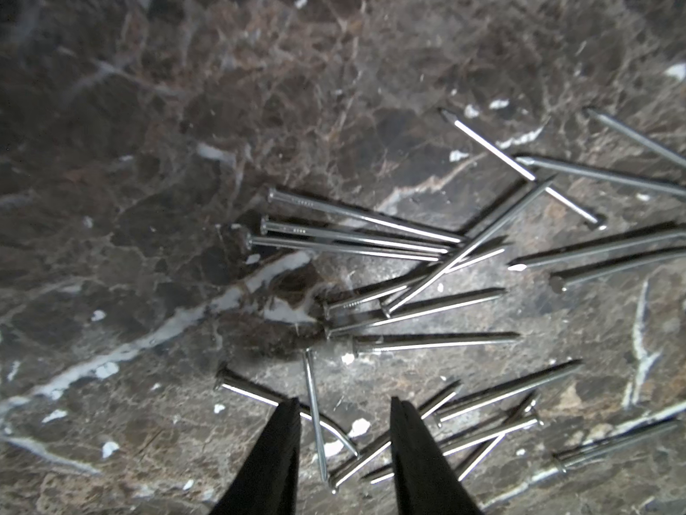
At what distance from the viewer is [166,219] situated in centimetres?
9.1

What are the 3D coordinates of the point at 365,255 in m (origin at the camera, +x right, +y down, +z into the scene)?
(0.008, -0.001, 0.102)

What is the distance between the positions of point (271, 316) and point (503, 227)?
9.1 centimetres

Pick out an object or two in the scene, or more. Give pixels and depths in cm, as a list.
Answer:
- desktop (76, 179): 8.4 cm

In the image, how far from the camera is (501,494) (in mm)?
159

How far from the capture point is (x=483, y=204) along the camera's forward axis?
102 millimetres

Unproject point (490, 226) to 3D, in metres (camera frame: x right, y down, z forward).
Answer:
(0.052, -0.010, 0.101)

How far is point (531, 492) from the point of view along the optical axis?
0.163 meters

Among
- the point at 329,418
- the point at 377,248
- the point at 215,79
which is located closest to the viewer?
the point at 215,79

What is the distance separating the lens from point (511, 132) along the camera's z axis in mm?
95

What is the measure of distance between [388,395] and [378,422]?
0.047 ft

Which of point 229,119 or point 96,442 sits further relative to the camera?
point 96,442

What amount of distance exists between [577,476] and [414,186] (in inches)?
7.38

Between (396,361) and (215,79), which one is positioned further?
(396,361)

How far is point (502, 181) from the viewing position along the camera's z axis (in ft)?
0.328

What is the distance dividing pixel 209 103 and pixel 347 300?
0.239 ft

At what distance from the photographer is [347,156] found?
91 millimetres

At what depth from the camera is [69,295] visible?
95mm
